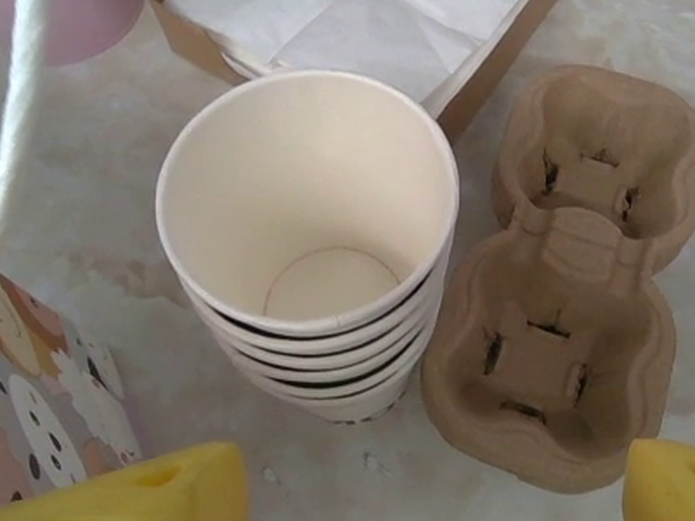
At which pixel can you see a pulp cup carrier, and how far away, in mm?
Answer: 571,296, 325 mm
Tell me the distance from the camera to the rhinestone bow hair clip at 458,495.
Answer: can't see any rhinestone bow hair clip
